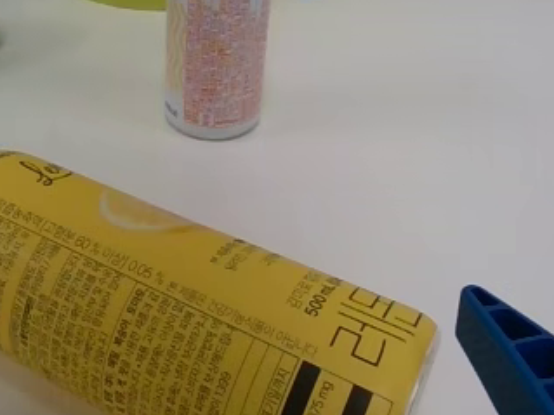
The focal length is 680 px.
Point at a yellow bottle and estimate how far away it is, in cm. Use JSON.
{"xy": [158, 341], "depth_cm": 18.0}
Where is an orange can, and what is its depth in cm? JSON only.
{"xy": [219, 2], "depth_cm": 31.8}
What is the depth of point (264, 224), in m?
0.305
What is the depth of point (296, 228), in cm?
30.5
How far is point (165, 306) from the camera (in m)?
0.183
